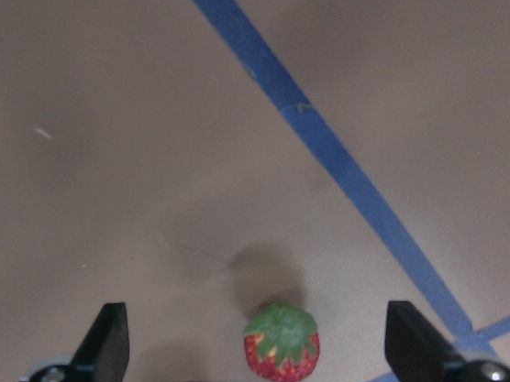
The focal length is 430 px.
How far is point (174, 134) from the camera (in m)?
0.15
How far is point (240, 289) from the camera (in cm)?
18.1
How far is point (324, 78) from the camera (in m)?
0.14
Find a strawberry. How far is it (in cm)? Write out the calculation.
Position in the image: (282, 345)
Edge pixels: (244, 330), (318, 355)
Size in the image = √((318 − 244)² + (355 − 330)²) = 78 px
Actual size ≈ 3.1 cm
Depth = focal length × actual size ÷ size in the image = 430 × 3.1 ÷ 78 = 17.1 cm
